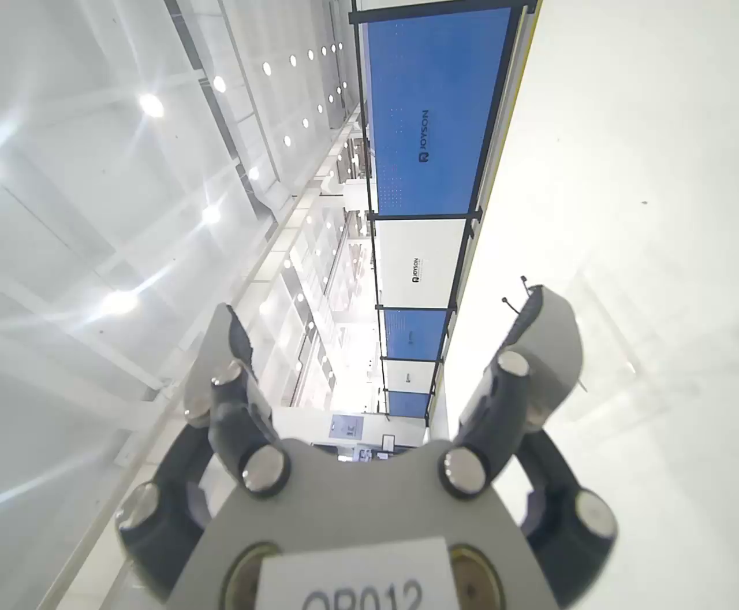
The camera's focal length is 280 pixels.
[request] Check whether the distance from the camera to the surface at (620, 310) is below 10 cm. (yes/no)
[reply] No.
